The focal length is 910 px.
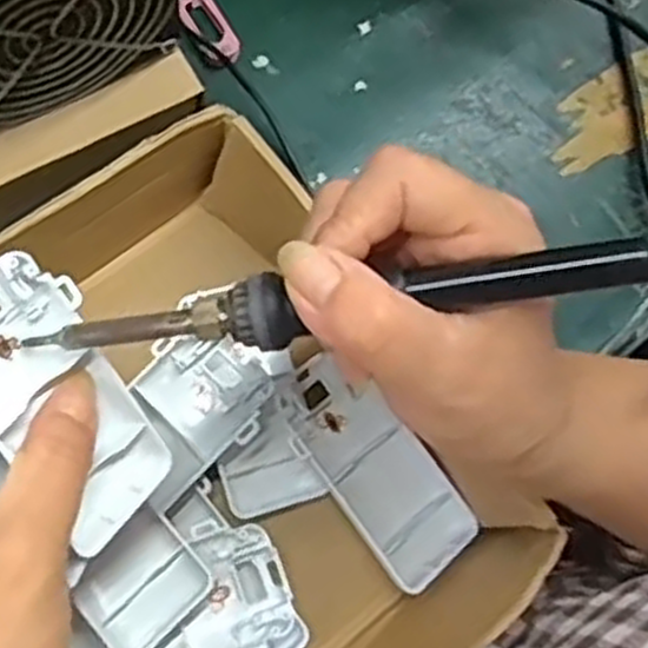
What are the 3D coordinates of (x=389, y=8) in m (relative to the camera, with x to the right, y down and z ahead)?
(0.035, -0.169, 0.481)

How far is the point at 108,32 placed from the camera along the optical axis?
13.61 inches

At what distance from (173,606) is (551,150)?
0.937 ft

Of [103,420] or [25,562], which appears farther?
[103,420]

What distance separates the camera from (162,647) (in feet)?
1.173

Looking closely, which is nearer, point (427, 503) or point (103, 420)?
point (103, 420)

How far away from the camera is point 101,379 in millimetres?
305

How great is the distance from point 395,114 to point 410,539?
7.89 inches

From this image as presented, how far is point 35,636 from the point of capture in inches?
10.08

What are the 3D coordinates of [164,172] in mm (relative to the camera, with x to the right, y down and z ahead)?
(-68, -64, 380)

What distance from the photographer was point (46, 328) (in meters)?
0.290

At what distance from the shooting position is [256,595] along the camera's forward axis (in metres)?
0.379

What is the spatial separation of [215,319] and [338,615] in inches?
7.09

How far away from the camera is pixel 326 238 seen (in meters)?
0.266

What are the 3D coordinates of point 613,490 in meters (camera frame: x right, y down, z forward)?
(0.097, 0.055, 0.346)

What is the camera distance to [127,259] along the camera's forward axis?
0.428m

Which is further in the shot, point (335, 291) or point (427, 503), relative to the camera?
point (427, 503)

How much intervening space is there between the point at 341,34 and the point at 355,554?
0.839 feet

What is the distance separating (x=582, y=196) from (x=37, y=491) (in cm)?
31.3

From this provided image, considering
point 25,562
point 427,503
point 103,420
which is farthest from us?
point 427,503

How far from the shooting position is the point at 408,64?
18.54 inches

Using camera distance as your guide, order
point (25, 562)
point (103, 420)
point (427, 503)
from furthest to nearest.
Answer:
point (427, 503)
point (103, 420)
point (25, 562)

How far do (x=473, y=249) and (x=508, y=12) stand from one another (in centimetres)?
26.4
